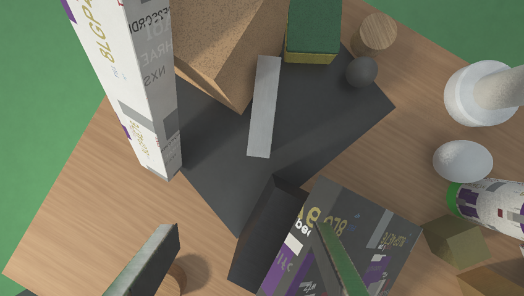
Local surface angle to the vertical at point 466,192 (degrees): 0
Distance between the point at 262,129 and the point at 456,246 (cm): 29
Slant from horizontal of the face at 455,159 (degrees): 52
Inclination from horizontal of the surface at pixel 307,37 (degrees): 0
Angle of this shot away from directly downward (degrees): 1
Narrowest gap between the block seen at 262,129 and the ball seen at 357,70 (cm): 10
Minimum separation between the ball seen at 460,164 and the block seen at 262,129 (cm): 22
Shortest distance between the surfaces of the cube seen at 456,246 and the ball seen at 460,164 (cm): 5
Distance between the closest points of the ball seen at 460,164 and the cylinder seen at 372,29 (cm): 15
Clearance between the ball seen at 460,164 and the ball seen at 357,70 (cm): 13
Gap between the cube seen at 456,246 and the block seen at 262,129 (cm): 25
